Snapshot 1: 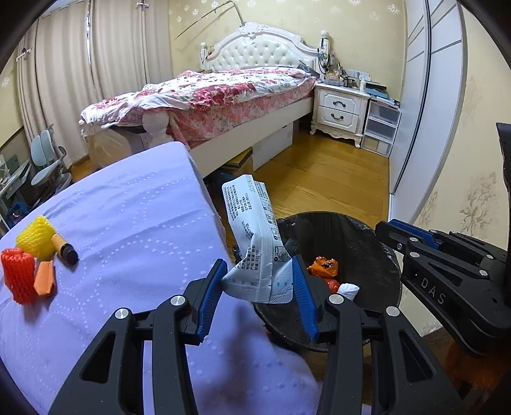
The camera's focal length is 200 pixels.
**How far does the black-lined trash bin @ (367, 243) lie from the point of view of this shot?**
33.7 cm.

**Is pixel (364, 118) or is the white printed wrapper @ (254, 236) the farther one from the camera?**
Pixel (364, 118).

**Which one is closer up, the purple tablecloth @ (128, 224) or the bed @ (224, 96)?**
The purple tablecloth.

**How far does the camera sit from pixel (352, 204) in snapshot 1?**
110.1 cm.

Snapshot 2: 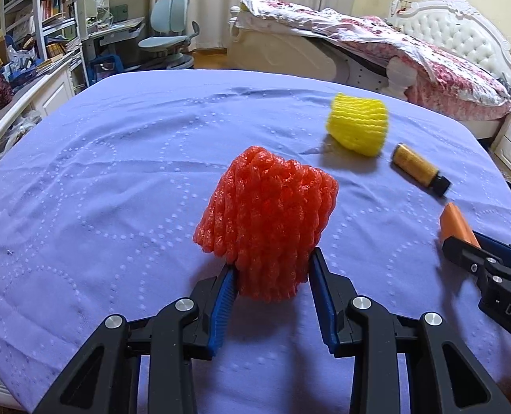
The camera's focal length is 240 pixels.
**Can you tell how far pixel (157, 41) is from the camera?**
164.5 cm.

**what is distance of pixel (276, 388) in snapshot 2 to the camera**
10.1 cm.

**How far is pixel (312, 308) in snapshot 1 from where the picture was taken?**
7.2 cm.

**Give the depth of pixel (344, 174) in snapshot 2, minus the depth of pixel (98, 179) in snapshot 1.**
-7.7 cm.

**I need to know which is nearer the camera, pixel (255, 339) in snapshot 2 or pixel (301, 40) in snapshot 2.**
Pixel (255, 339) in snapshot 2.

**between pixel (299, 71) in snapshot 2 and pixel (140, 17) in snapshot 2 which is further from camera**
Pixel (140, 17) in snapshot 2.

